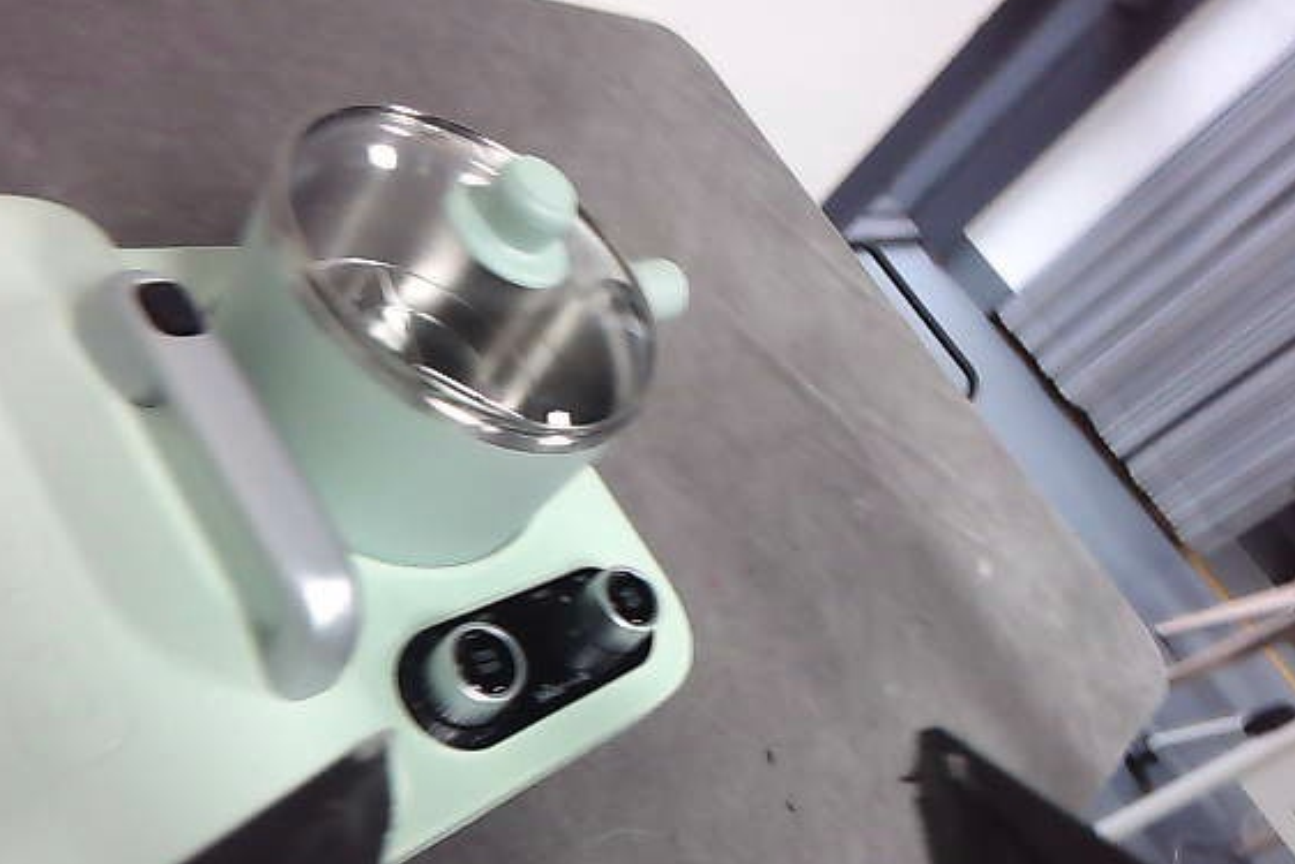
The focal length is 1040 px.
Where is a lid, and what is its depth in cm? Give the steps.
Location: (450, 254)
Edges: (281, 173), (651, 375)
Apparent span = √((651 - 281)² + (375 - 173)²) = 422 px
Real span ≈ 15.1 cm
Distance from the camera = focal length · real span / apparent span = 1040 · 15.1 / 422 = 37.2 cm
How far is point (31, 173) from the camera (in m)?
0.48
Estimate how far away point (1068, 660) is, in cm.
80.1
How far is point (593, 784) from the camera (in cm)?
47.2
